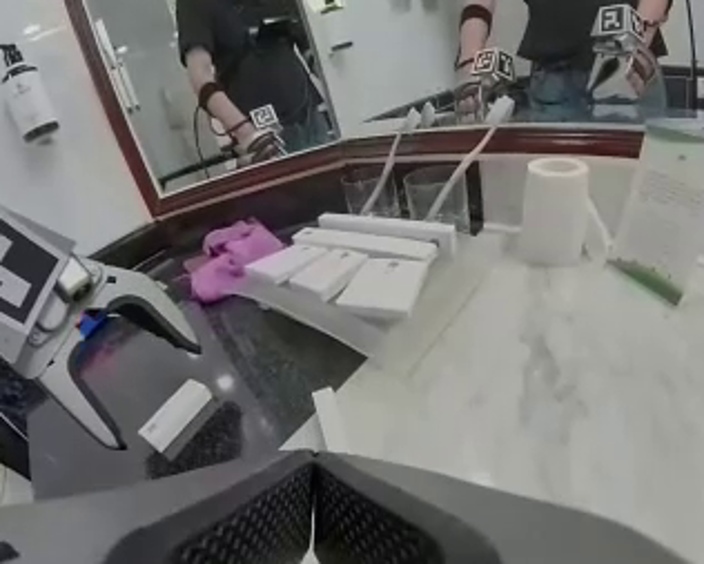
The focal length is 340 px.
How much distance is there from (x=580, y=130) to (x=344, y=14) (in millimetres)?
779

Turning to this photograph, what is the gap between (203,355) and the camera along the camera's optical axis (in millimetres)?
355

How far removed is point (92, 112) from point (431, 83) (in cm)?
126.1

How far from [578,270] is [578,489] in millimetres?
237

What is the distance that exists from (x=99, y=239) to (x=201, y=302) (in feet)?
0.907

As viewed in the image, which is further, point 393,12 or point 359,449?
point 393,12

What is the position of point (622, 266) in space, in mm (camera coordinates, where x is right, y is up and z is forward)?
(282, 15, 305)

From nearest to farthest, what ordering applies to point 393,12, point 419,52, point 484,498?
point 484,498
point 393,12
point 419,52

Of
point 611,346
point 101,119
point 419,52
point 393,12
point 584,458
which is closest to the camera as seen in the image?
point 584,458

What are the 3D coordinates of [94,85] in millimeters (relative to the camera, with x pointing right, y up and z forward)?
(-449, 353, 445)

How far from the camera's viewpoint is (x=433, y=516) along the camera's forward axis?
0.225ft

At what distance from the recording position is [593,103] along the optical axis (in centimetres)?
75.8

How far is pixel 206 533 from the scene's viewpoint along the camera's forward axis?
0.058 metres

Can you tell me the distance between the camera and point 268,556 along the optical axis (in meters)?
0.077

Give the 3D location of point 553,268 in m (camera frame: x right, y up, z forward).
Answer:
(0.221, 0.014, 0.345)

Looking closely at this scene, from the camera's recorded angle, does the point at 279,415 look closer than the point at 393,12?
Yes

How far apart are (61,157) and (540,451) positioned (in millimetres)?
744

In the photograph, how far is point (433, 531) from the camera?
2.49 inches

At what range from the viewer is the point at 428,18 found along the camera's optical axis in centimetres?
118.6

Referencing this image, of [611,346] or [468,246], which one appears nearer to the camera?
[611,346]

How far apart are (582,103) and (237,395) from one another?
1.068 m

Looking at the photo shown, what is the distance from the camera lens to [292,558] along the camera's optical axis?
0.087m

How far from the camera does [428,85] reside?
1274 mm
